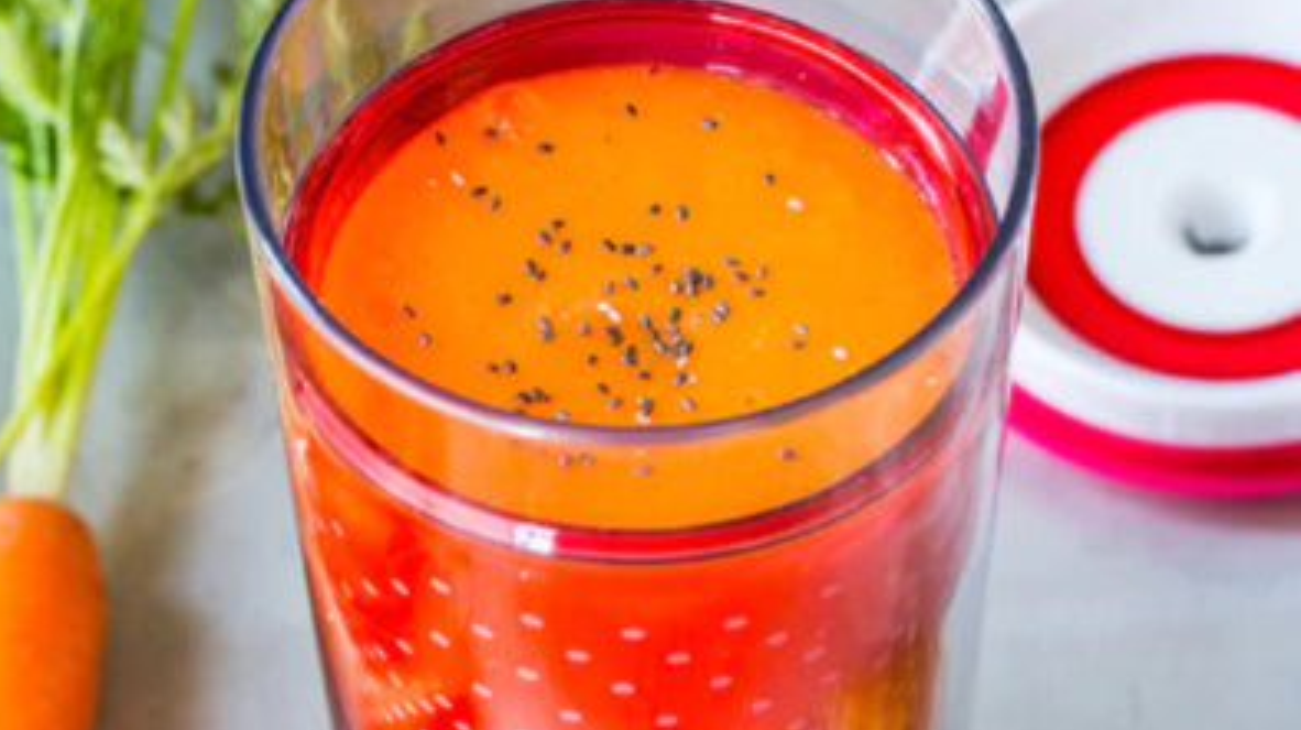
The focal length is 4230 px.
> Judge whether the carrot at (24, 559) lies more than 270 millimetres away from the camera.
Yes
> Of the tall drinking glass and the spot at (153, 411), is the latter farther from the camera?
Yes
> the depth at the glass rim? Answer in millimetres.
422 millimetres
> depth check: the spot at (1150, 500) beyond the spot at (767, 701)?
Yes
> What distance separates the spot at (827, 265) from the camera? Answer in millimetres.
456 millimetres
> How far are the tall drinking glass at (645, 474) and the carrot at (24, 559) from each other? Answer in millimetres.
166 millimetres
